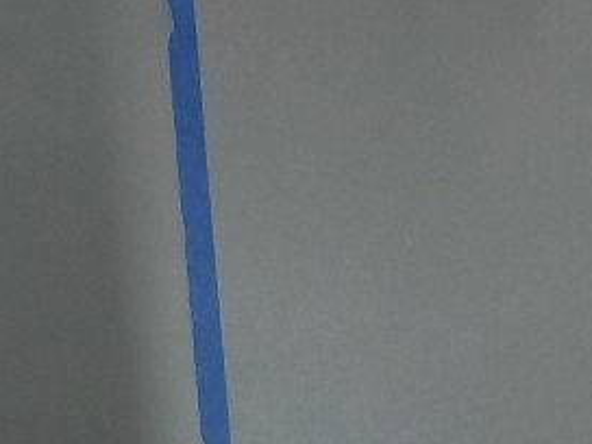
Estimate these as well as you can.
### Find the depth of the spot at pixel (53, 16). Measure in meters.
About 0.323 meters.

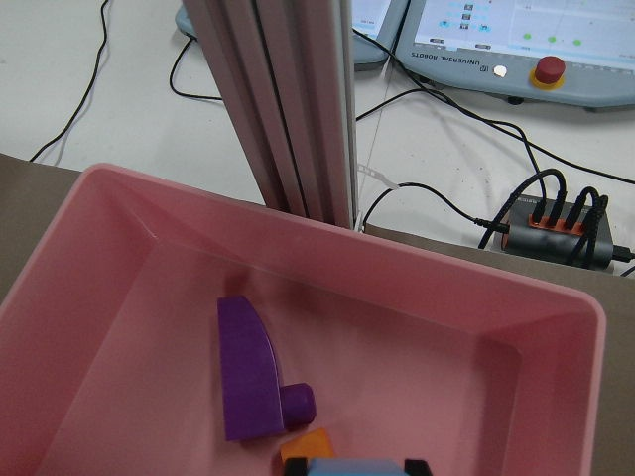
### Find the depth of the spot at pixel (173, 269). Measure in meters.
About 0.378 meters.

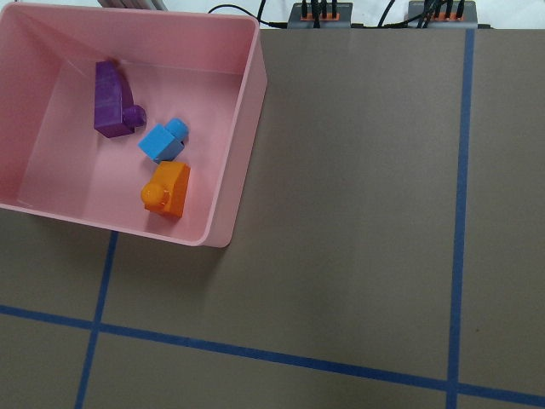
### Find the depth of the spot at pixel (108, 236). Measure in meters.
About 0.487 meters.

